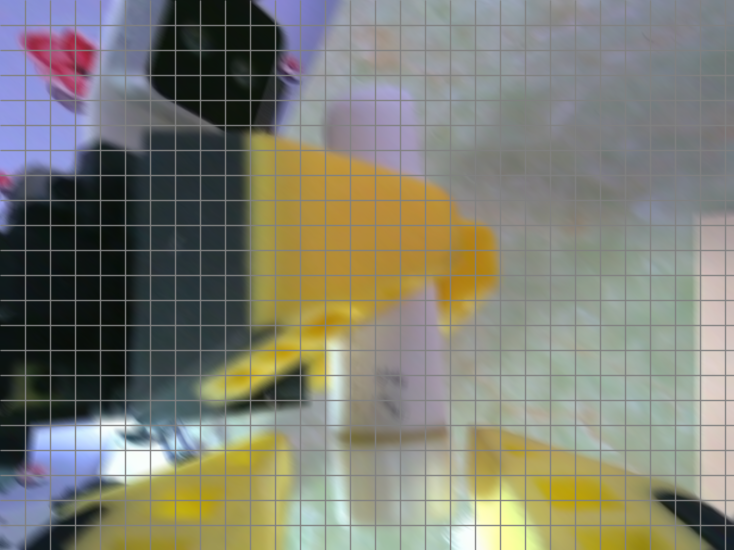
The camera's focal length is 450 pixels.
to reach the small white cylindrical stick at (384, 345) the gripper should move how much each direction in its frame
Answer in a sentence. Go 0.1cm to the right, 2.4cm up and 0.3cm forward.
